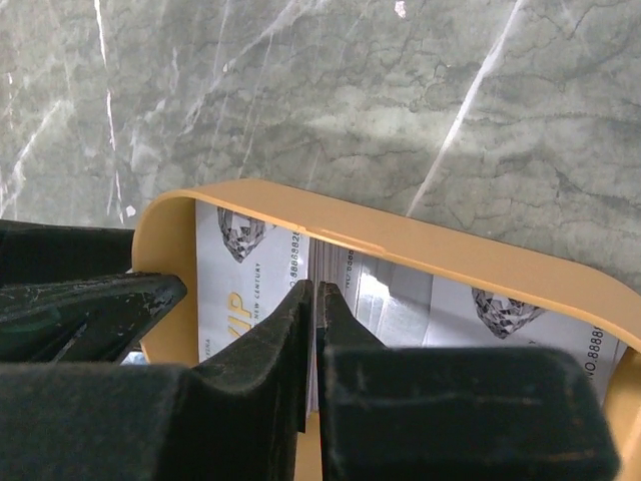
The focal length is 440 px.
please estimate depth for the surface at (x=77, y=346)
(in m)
Around 0.160m.
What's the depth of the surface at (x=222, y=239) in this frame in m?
Around 0.168m.
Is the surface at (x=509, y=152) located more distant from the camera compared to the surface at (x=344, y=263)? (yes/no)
No.
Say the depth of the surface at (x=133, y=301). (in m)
Around 0.169m.
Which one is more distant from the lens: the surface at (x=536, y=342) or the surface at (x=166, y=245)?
The surface at (x=166, y=245).
